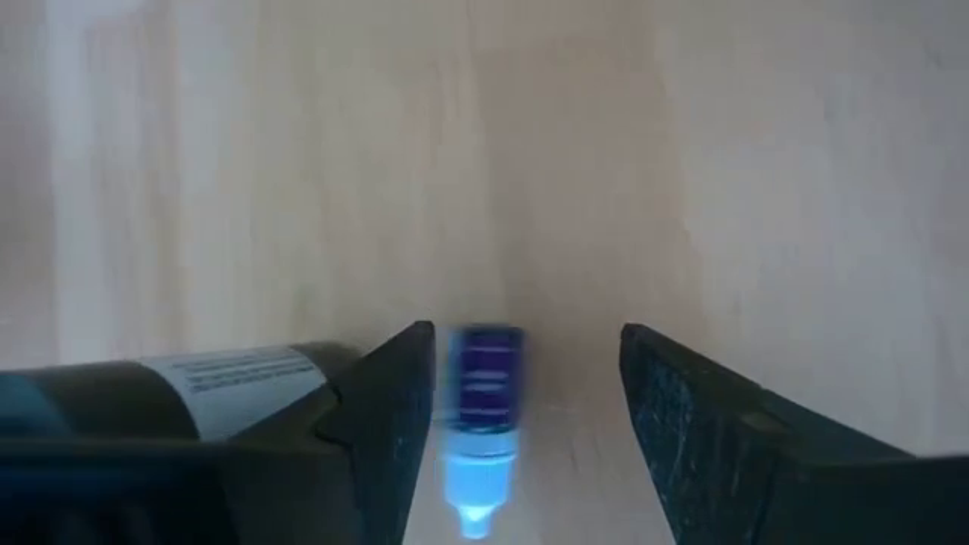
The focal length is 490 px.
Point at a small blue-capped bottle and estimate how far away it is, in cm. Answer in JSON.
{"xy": [486, 356], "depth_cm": 9.5}
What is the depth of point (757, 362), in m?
0.09
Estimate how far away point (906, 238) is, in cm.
9.0
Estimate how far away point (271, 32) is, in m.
0.11
